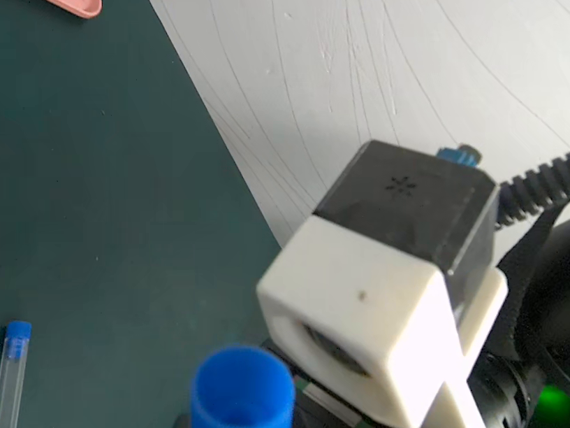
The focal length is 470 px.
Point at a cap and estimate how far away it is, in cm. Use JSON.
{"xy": [241, 415], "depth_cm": 6.6}
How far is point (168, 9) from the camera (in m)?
0.704
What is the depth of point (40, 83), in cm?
43.1
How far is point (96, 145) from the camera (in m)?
0.460
